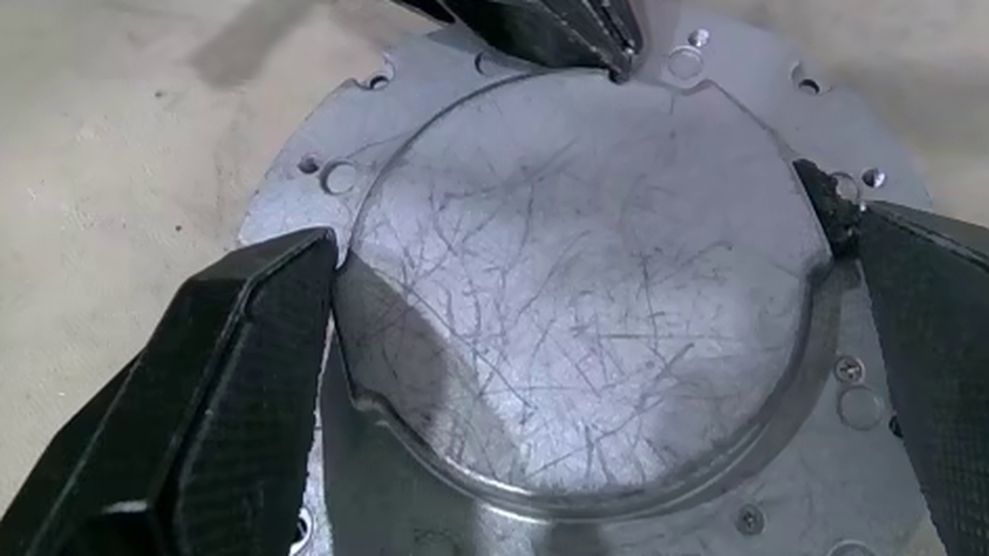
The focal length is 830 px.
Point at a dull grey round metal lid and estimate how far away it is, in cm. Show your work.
Location: (584, 253)
Edge pixels: (362, 205), (794, 356)
Size in the image = √((794 - 362)² + (356 - 205)²) = 458 px
Real size ≈ 5.5 cm
Depth = focal length × real size / size in the image = 830 × 5.5 / 458 = 10.0 cm
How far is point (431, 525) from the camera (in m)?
0.09
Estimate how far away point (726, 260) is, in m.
0.10
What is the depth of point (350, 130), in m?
0.12
